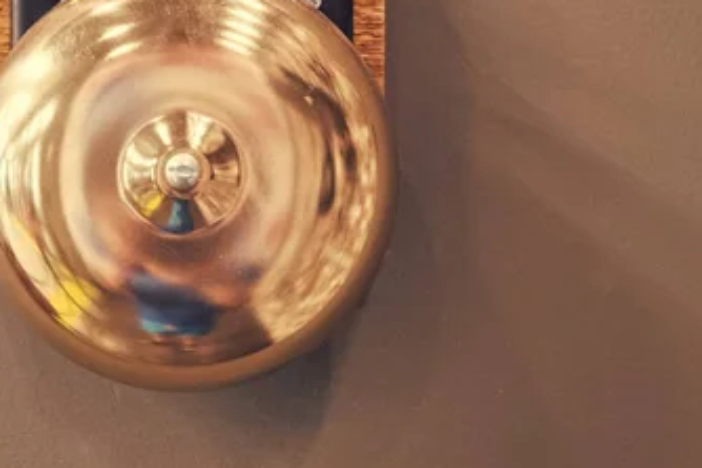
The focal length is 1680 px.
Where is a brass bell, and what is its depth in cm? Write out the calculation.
Location: (183, 175)
Edges: (36, 326), (331, 24)
Apparent span = √((331 − 36)² + (326 − 24)²) = 422 px
Physical span ≈ 14.8 cm
Distance = focal length × physical span ÷ apparent span = 1680 × 14.8 ÷ 422 = 58.9 cm
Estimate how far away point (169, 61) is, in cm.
58.8
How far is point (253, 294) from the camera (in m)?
0.586
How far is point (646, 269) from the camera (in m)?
0.689
